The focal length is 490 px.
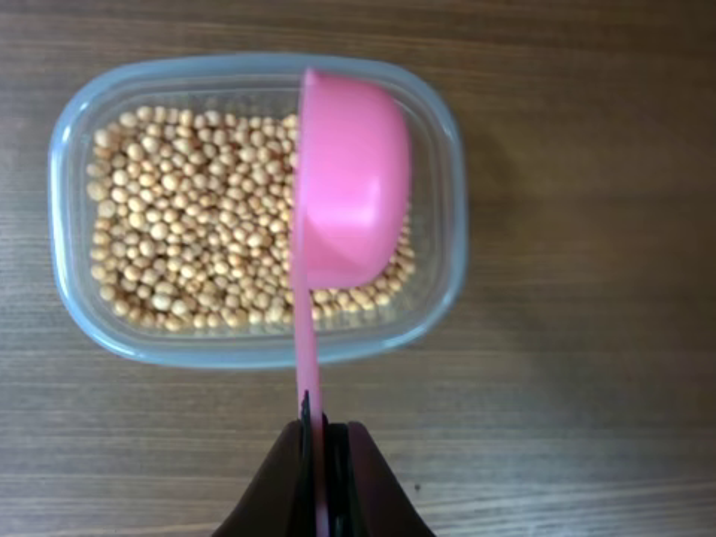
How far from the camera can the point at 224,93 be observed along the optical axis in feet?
0.63

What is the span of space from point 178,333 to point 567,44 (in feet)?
0.86

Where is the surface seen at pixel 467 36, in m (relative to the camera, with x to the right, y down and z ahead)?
(0.060, -0.128, 0.271)

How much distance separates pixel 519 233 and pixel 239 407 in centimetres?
18.2

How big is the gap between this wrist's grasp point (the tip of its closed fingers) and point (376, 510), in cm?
3.6

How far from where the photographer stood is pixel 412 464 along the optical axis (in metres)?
0.27

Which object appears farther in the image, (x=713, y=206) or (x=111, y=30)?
(x=713, y=206)

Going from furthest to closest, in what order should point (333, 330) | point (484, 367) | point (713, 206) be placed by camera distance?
point (713, 206) → point (484, 367) → point (333, 330)

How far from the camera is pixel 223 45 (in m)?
0.25

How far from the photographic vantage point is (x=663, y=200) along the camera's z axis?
29.3 centimetres

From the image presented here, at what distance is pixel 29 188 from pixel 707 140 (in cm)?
38.0

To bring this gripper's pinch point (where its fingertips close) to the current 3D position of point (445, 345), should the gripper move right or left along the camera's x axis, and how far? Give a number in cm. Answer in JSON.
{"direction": "right", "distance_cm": 5.4}

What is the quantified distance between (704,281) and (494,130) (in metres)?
0.16

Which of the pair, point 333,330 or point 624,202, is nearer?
point 333,330

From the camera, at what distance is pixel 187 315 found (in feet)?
0.63

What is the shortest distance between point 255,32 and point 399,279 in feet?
0.50

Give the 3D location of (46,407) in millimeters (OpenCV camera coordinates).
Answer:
(-161, 72, 238)

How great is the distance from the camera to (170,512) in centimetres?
24.9

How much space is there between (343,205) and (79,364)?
190 millimetres

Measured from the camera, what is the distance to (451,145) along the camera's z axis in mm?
194

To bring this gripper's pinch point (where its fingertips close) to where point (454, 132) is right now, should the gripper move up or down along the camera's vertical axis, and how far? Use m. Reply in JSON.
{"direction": "up", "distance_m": 0.089}

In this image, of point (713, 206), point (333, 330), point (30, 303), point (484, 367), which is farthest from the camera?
point (713, 206)

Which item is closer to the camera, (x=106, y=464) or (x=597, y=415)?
(x=106, y=464)

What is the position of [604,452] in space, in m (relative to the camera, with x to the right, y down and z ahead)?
(0.143, 0.107, 0.289)

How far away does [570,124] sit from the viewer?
0.28m

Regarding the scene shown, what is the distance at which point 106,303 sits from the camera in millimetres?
178

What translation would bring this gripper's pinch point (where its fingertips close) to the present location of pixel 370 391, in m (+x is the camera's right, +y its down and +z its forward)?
(0.013, 0.033, 0.171)
